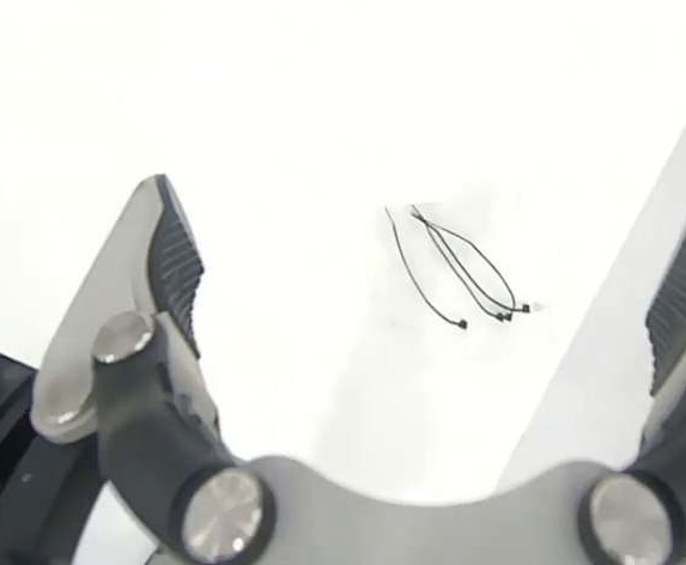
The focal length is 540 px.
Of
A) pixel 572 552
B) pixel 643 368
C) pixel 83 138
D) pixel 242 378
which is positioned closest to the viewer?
pixel 572 552

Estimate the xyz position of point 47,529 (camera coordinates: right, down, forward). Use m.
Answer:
(-0.037, 0.030, 0.089)

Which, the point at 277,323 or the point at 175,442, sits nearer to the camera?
the point at 175,442

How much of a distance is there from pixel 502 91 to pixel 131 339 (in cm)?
26.4

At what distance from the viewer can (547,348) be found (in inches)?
13.33

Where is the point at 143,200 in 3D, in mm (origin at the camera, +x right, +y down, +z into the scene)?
(-40, -18, 115)

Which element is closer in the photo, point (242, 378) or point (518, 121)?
point (518, 121)

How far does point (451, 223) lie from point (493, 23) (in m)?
0.123

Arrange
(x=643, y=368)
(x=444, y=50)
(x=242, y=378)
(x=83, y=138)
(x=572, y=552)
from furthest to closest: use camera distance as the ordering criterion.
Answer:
1. (x=643, y=368)
2. (x=242, y=378)
3. (x=83, y=138)
4. (x=444, y=50)
5. (x=572, y=552)

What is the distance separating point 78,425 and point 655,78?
0.327 m

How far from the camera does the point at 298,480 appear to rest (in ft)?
0.233

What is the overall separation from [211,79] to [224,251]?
0.102 metres

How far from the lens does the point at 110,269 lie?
0.347 feet

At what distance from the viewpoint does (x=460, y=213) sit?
0.317 metres

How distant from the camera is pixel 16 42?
0.308 m

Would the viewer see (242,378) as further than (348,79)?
Yes

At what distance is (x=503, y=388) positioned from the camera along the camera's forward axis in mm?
348

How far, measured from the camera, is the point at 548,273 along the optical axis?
1.063 ft

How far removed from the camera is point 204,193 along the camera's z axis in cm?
32.6

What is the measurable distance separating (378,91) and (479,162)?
7.4 centimetres

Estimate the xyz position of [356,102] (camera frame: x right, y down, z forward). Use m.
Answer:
(0.008, -0.107, 0.302)

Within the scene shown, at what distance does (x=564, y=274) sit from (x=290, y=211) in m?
0.172

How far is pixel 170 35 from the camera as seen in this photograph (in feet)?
0.983
